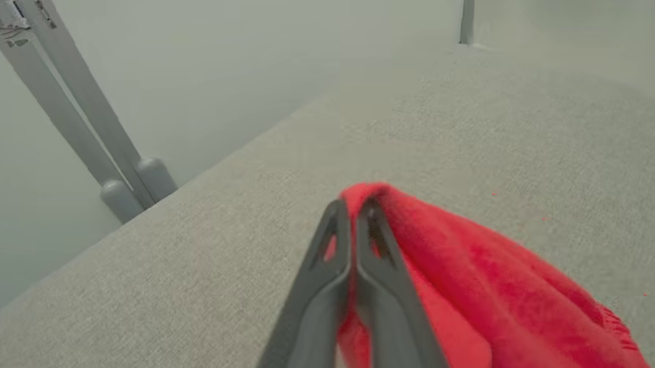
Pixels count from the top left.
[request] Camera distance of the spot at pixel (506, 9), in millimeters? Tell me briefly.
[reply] Seen from the camera, the spot at pixel (506, 9) lies at a depth of 1630 millimeters.
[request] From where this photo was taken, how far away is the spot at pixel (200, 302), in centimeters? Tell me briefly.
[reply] The range from the camera to the spot at pixel (200, 302) is 28.8 centimeters.
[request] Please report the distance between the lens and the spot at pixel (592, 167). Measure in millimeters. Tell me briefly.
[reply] The depth of the spot at pixel (592, 167) is 348 millimeters.
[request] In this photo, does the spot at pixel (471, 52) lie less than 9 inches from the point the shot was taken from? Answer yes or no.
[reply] no
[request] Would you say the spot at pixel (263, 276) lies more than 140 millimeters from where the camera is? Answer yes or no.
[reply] yes
